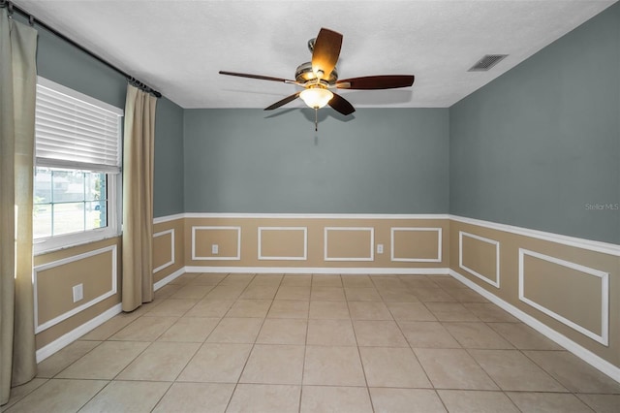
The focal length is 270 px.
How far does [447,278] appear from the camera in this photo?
4121 millimetres

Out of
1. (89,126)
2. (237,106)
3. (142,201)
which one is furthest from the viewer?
(237,106)

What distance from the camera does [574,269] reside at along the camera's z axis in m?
2.23

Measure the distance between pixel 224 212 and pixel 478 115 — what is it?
3848 millimetres

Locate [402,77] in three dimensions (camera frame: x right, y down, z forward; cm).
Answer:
(67, -94, 200)

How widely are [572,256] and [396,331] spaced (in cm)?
158

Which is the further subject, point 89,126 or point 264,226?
point 264,226

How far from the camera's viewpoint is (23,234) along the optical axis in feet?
6.08

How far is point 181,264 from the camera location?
432 cm

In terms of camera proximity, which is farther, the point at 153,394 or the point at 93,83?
the point at 93,83

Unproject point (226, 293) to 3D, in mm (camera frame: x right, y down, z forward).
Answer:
(-1078, 1115, 3529)

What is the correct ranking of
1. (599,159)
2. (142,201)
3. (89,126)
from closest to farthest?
(599,159)
(89,126)
(142,201)

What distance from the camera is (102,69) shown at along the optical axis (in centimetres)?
268

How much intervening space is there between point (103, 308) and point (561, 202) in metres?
4.39

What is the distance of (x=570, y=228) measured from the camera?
229 centimetres

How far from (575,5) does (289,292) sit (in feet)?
12.1

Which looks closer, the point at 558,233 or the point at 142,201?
the point at 558,233

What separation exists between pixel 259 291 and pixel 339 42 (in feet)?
9.82

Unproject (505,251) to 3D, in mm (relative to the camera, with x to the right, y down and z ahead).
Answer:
(2180, 503, 3064)

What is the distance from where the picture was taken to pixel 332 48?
1.70 metres

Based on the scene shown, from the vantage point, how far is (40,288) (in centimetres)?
213

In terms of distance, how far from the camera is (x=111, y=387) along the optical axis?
184 cm

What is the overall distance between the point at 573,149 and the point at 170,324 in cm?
391
